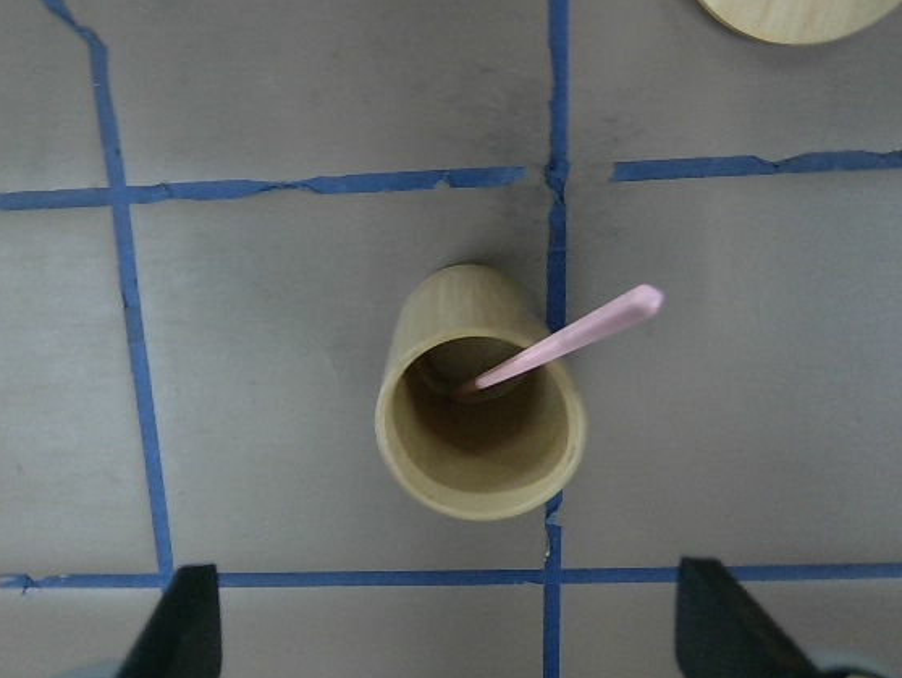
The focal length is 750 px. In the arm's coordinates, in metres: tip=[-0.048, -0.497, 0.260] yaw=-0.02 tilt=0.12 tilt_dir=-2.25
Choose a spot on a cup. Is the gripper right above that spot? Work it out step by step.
Cup: pixel (487, 457)
Spot straight below the gripper: (445, 323)
Gap right in the image: about 0.020 m
Gap up in the image: about -0.047 m
Image right, in the arm's axes = (cos(yaw), sin(yaw)) = (cos(-0.02), sin(-0.02)) = (1.000, -0.020)
Image up, in the arm's axes = (-sin(yaw), cos(yaw)) = (0.020, 1.000)
Move = gap right * image right + gap up * image up = 0.020 * (1.000, -0.020) + (-0.047) * (0.020, 1.000) = (0.019, -0.047) m
Target = tip + move = (-0.048, -0.497) + (0.019, -0.047) = (-0.029, -0.544) m
Distance to move = sqrt(0.019^2 + (-0.047)^2) = 0.051 m
Lined up (within 0.02 m)? 0.051 >= 0.02, so no
